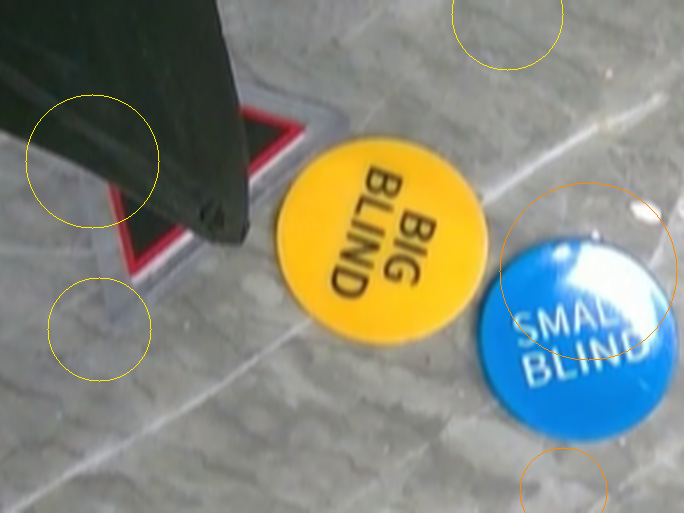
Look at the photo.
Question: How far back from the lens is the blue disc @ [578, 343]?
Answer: 23.8 cm

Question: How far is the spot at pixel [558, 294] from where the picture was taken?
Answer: 24.0 cm

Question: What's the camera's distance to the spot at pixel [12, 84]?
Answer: 9.2 cm

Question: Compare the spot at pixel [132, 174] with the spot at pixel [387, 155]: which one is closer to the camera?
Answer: the spot at pixel [132, 174]

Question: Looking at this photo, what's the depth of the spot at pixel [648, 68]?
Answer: 26.2 cm

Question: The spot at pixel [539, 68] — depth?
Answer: 26.0 cm

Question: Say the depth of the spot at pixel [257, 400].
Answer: 23.7 cm

